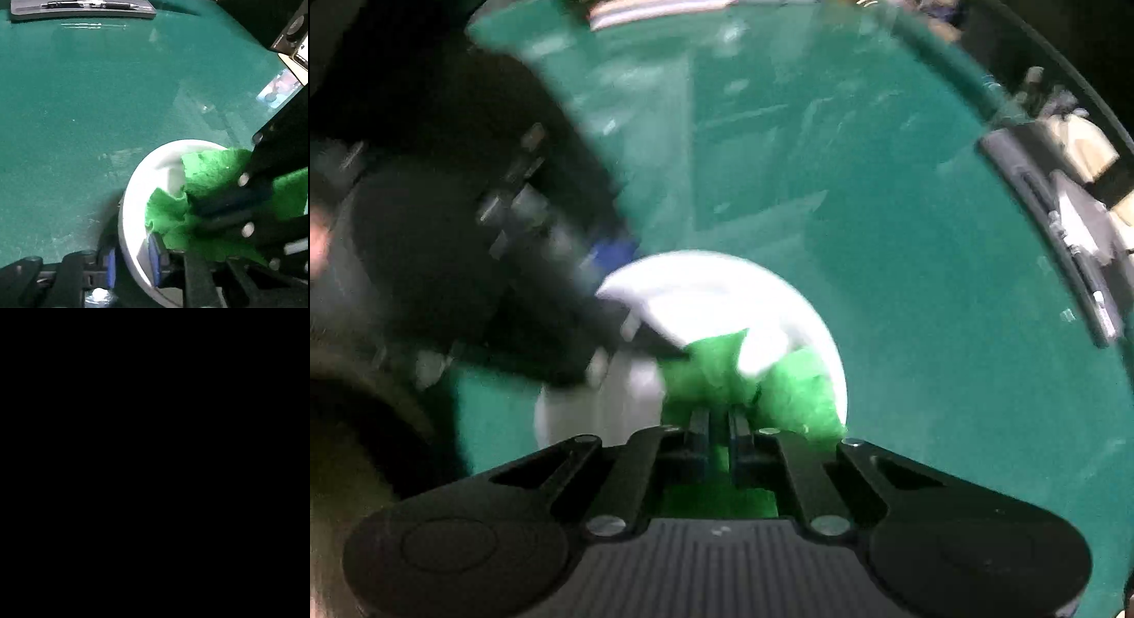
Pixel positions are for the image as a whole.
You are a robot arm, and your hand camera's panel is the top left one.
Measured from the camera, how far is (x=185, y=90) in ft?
0.922

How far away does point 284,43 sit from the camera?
46.1 centimetres

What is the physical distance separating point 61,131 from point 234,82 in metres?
0.245

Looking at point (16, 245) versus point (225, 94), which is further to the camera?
point (225, 94)

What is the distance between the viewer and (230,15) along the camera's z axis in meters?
0.519

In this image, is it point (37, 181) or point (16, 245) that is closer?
point (16, 245)

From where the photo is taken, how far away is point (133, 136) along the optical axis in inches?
8.61

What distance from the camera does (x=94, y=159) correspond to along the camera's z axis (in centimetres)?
19.4

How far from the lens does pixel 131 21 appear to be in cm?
33.8

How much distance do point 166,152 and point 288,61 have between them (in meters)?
0.487

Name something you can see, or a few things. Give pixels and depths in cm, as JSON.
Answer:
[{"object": "smooth green table", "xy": [28, 115], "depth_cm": 19.6}]

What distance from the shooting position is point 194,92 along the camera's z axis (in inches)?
11.23

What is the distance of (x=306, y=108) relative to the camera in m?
0.140

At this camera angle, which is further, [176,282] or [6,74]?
[6,74]

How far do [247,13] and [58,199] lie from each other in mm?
547

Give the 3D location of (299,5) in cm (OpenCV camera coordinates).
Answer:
(28.6, -29.5, 37.1)

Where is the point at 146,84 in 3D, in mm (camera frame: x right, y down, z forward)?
(-7, -74, 264)
